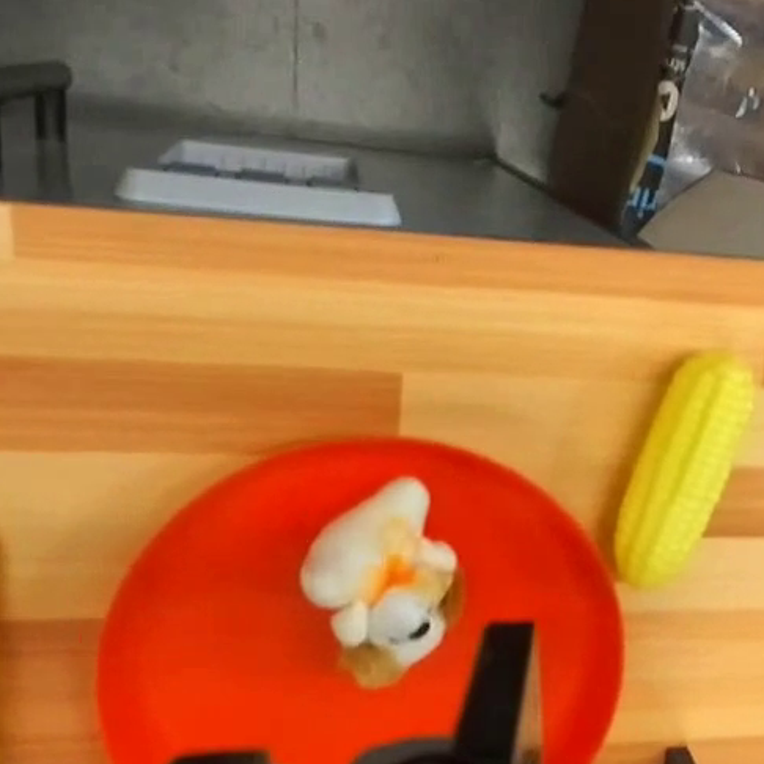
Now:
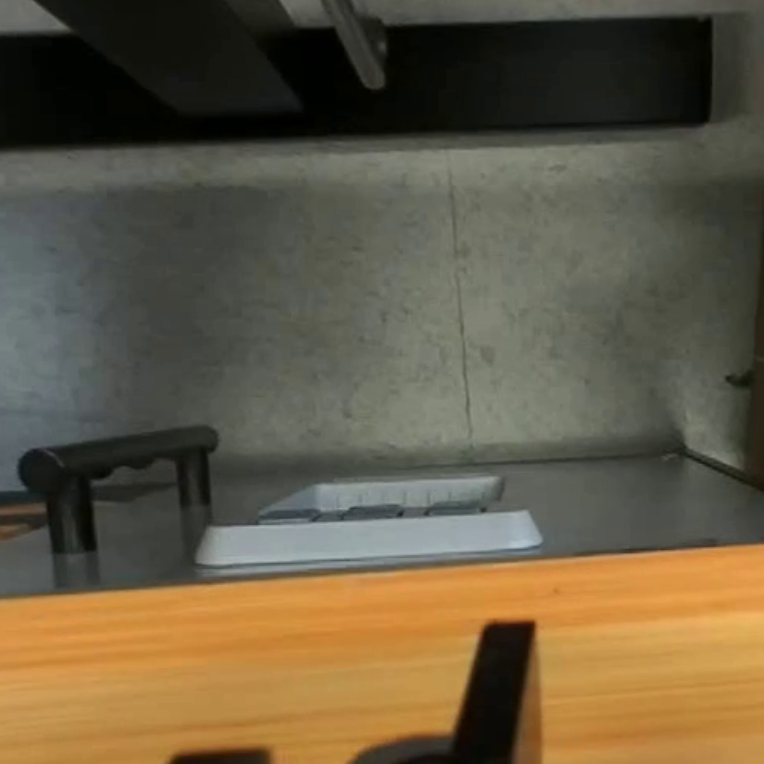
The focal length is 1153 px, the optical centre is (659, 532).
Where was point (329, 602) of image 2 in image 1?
[268, 243]
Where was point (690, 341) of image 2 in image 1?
[511, 55]
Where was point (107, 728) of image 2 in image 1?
[96, 311]
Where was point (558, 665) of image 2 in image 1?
[424, 314]
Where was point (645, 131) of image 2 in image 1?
out of view
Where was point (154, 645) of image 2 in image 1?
[136, 255]
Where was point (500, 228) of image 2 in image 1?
out of view
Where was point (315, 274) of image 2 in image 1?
out of view
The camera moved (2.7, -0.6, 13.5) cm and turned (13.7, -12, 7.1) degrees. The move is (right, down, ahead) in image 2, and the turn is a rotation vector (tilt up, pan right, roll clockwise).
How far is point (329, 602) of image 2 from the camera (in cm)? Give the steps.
In image 1: (268, 243)
Lens distortion: small
With the camera's turn undone = (268, 243) rotated by (-13.7, 12, -7.1) degrees = (516, 564)
Parallax in x = 516 - 329 = 187 px
Pixels from centre = 516 - 659 = -143 px
Depth = (focal length * move right - pixels from centre * move ahead) / parallax = (1153 * 2.7 - (-143) * 13.5) / 187 = (3113.1 - (-1930.5)) / 187 = 5043.6 / 187 = 27.0 cm
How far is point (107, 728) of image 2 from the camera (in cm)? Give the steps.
In image 1: (96, 311)
Lens distortion: small
With the camera's turn undone = (96, 311) rotated by (-13.7, 12, -7.1) degrees = (371, 647)
Parallax in x = 371 - 107 = 264 px
Pixels from centre = 371 - 659 = -288 px
Depth = (focal length * move right - pixels from centre * move ahead) / parallax = (1153 * 2.7 - (-288) * 13.5) / 264 = (3113.1 - (-3888)) / 264 = 7001.1 / 264 = 26.5 cm
